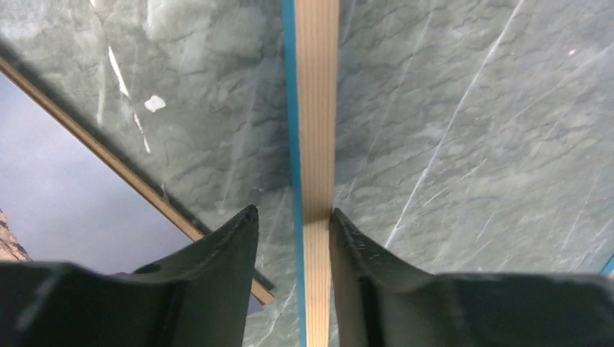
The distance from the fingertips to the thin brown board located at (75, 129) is 9 cm.
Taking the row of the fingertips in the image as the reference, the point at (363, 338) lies below it.
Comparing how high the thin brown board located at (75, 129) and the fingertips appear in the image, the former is higher.
